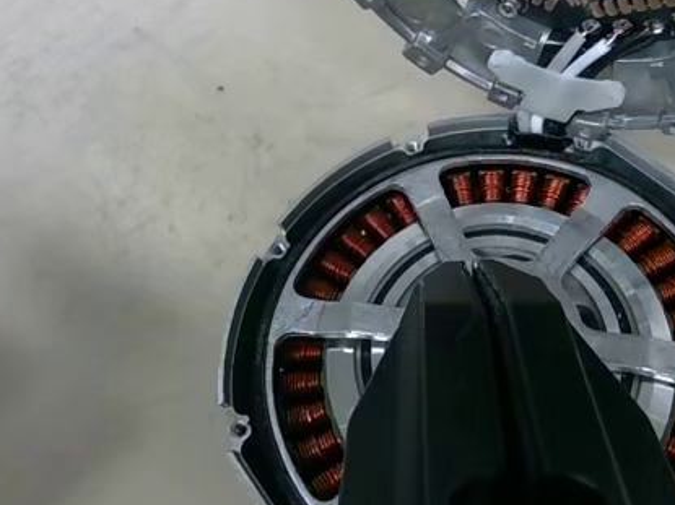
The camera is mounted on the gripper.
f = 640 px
Can you tell how far the surface at [672, 302] is from the camera? Roughly is fine.
110 mm
Can you tell how far the surface at [256, 458] is from the camera? Roughly is fine.
110 mm
Can you tell how far the housing at pixel [261, 310] is from the camera? Roughly is fine.
123 mm
Can you tell how far the rotor at pixel [509, 247] is from the camera? Roughly is fine.
121 mm
Can you tell how far the surface at [291, 453] is from the camera? Roughly is fine.
111 mm
Can you tell how far the surface at [64, 320] is from the camera? Roughly is fine.
163 mm
